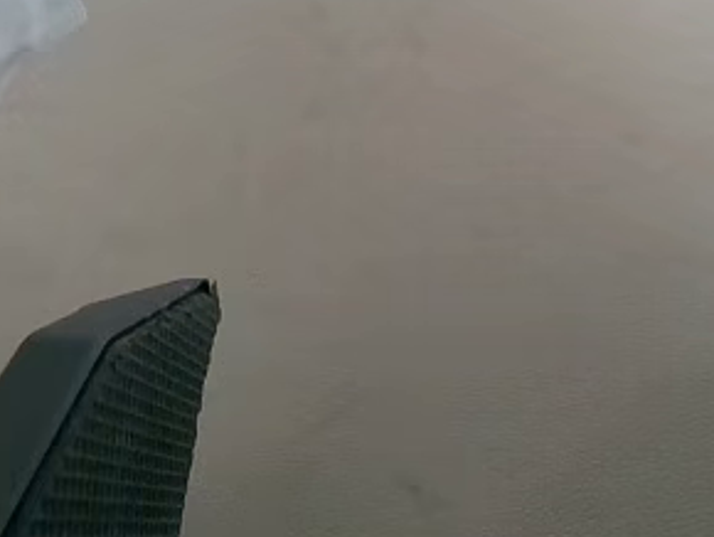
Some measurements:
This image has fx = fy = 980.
The estimated depth of pixel (244, 235) from the camera is fourteen centimetres.
Seen from the camera, pixel (503, 402) lies at a depth of eleven centimetres.
From the camera's viewpoint, the farther of pixel (537, 516) and pixel (414, 30) is pixel (414, 30).
